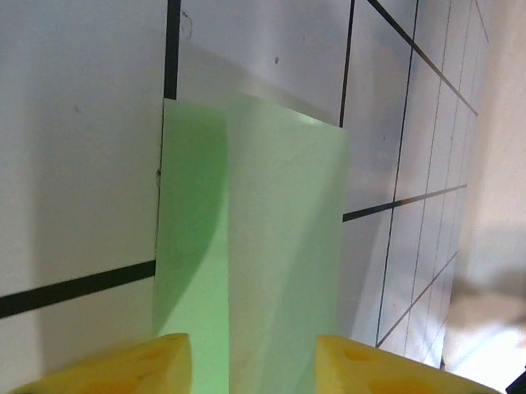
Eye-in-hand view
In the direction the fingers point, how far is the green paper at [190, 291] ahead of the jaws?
Roughly 1.4cm.
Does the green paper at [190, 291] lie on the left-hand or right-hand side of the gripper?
Left!
